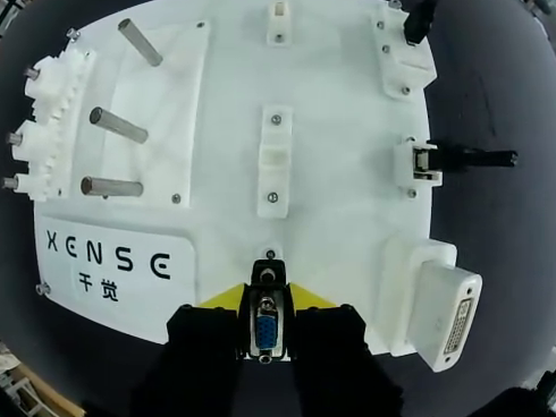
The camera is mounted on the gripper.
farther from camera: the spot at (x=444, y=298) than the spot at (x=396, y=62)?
no
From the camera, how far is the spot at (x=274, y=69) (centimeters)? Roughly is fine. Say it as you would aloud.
twelve centimetres
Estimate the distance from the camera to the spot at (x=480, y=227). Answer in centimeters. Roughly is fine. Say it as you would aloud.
thirteen centimetres
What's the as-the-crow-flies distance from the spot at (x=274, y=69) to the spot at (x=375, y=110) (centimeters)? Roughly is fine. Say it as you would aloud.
six centimetres
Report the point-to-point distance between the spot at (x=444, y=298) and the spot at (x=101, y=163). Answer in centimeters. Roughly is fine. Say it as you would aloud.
nineteen centimetres
